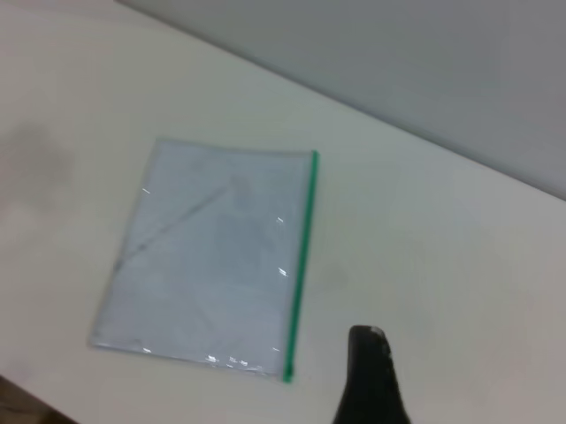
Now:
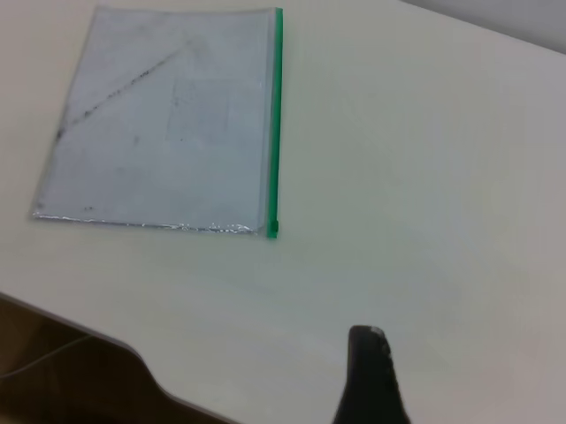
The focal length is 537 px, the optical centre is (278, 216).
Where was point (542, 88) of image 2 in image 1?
[549, 245]
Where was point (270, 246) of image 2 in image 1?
[285, 390]
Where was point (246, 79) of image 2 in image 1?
[279, 219]
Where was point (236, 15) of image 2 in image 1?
[277, 153]
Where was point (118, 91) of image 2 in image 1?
[170, 226]
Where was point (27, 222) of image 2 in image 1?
[87, 348]
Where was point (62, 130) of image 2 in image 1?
[120, 262]
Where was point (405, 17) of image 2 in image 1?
[429, 162]
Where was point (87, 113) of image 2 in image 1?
[142, 246]
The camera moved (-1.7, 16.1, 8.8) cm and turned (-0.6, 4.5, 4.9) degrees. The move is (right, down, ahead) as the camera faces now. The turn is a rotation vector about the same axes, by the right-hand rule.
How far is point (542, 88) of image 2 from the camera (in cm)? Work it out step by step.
In image 1: (549, 245)
Lens distortion: small
Corrected for the turn = (549, 245) rotated by (0.6, -4.5, -4.9) degrees = (499, 218)
Parallax in y = 218 - 88 = 130 px
Pixels from centre = 218 - 216 = 2 px
Depth = (focal length * move down - pixels from centre * move ahead) / parallax = (537 * 16.1 - 2 * 8.8) / 130 = (8645.7 - 17.6) / 130 = 8628.1 / 130 = 66.4 cm
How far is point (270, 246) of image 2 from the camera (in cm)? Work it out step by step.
In image 1: (285, 390)
Lens distortion: small
Corrected for the turn = (285, 390) rotated by (0.6, -4.5, -4.9) degrees = (257, 385)
Parallax in y = 385 - 246 = 139 px
Pixels from centre = 385 - 216 = 169 px
Depth = (focal length * move down - pixels from centre * move ahead) / parallax = (537 * 16.1 - 169 * 8.8) / 139 = (8645.7 - 1487.2) / 139 = 7158.5 / 139 = 51.5 cm
